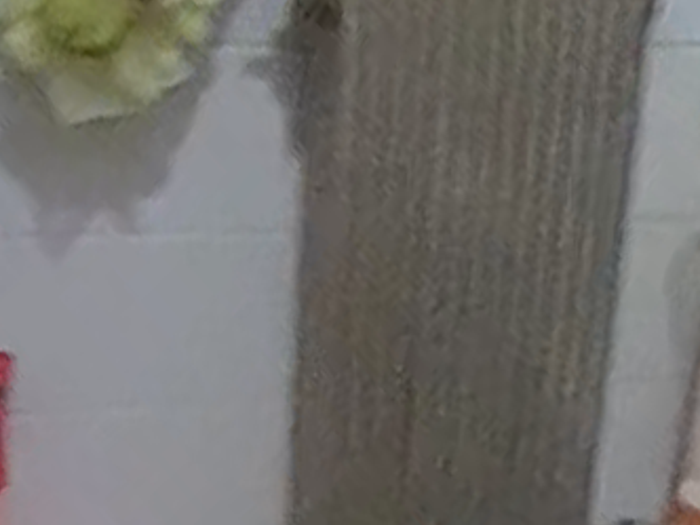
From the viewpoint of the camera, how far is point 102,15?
88.9 centimetres

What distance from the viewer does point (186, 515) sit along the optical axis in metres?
1.162

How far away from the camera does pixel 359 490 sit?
109.3cm

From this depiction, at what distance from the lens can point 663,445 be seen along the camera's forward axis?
1.152m

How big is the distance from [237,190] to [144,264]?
0.097m

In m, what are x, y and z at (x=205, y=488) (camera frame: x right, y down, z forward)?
(-0.127, 0.198, 1.164)

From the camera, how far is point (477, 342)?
104.7cm

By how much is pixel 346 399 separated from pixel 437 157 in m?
0.213

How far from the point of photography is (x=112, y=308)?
42.68 inches

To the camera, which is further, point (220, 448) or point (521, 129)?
point (220, 448)

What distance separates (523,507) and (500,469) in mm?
43

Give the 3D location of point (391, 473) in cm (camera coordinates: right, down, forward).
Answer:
(3.3, 17.2, 109.0)

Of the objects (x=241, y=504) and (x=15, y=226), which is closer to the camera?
(x=15, y=226)

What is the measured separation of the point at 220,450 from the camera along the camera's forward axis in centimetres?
115.9

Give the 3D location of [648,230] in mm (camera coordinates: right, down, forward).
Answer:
(231, -25, 1050)

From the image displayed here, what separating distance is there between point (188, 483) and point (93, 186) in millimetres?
295

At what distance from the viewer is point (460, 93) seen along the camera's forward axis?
971 mm

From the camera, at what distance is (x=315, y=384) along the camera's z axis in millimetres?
1086

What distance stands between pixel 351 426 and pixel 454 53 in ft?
1.017

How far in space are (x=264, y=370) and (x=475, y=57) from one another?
1.143ft
